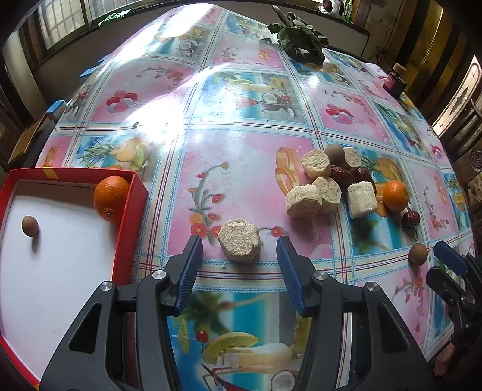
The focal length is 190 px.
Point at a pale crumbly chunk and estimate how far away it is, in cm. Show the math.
Location: (239, 245)
Edges: (220, 246), (260, 237)
Size in pixels = sqrt((260 - 220)^2 + (246 - 237)^2) = 41 px
True size: about 2.6 cm
Depth = focal length * true size / size in pixels = 190 * 2.6 / 41 = 12.0 cm
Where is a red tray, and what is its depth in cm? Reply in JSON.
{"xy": [132, 210], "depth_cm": 11.5}
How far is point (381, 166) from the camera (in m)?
0.176
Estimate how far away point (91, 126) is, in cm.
17.1
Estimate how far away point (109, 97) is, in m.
0.184
